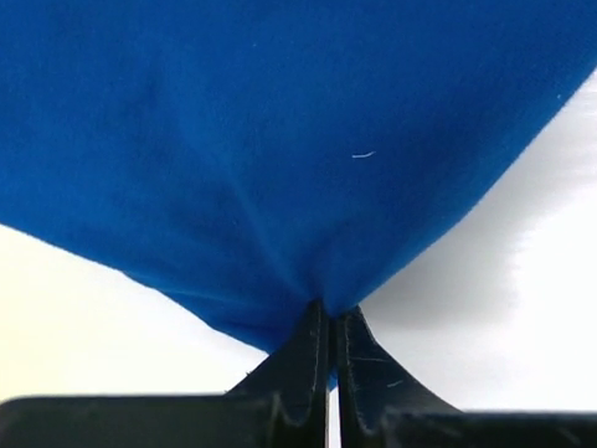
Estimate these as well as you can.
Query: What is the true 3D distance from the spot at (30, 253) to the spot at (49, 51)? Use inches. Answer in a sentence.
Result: It's about 3.4 inches.
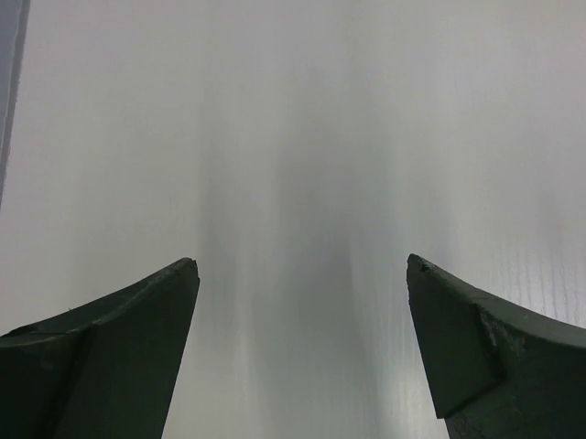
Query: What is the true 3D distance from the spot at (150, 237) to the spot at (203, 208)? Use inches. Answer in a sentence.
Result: It's about 1.6 inches.
